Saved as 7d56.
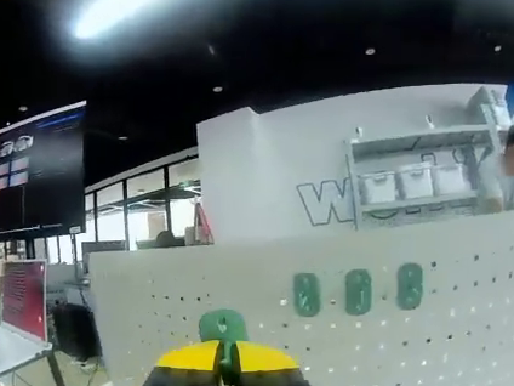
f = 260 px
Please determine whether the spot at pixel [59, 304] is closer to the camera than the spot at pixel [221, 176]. yes
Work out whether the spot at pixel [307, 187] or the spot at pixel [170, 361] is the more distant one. the spot at pixel [307, 187]
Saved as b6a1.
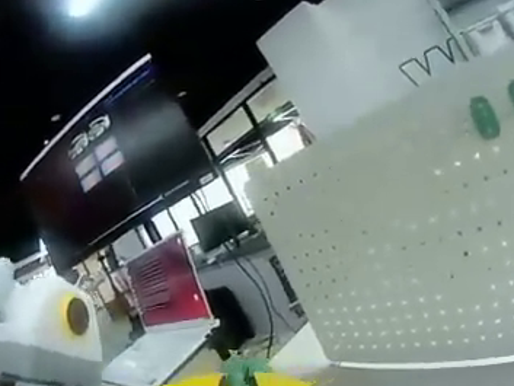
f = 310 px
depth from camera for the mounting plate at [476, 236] about 1 foot
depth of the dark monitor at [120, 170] about 2 feet
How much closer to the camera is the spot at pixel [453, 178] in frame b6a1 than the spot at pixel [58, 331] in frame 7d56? 5 feet
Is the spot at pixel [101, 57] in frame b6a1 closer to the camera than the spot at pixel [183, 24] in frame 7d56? no
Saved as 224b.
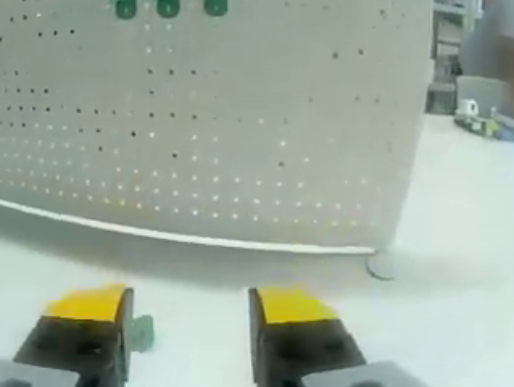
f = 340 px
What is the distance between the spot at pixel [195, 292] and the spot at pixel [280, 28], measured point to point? about 1 foot
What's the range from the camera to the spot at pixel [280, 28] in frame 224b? about 1 foot
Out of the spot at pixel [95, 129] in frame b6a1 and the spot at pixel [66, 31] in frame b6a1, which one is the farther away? the spot at pixel [66, 31] in frame b6a1
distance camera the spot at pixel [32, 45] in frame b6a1 about 5 feet
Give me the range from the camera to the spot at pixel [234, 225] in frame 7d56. about 9 feet
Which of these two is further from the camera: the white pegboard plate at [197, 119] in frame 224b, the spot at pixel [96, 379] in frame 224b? the white pegboard plate at [197, 119] in frame 224b
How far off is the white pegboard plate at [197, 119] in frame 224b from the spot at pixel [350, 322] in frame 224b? about 1 foot
